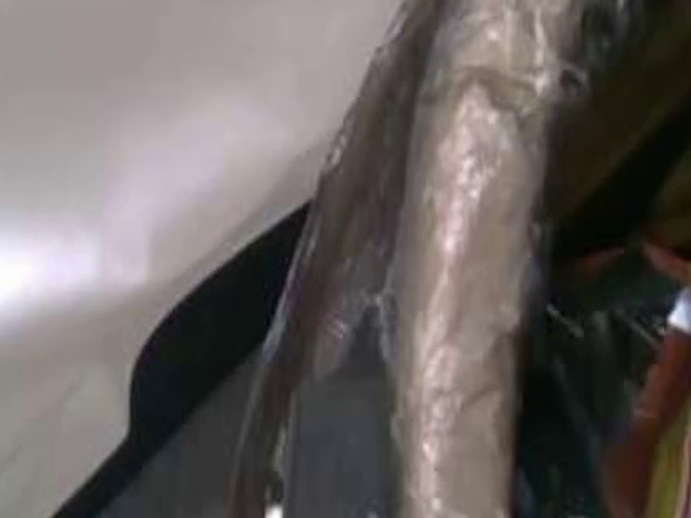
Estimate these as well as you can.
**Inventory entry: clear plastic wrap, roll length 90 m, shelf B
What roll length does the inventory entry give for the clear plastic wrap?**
The entry gives a roll length of 90 m.

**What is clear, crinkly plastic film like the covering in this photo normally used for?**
Wrapping and protecting things

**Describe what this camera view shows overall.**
A close, blurry view shows a long, pale tan shape with a shiny, crinkled clear covering running from the top to the bottom of the picture, with a thinner, darker strip slanting beside it. A smooth, glossy off-white surface fills the upper left, with black and grey areas below it. The right side is mostly dark, with some reddish-brown and yellow at the lower edge.

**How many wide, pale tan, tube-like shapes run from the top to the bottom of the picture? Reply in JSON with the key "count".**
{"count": 1}

**Tell me the distance from the camera to the point seen at (x=477, y=274).**
Roughly 10.8 centimetres.

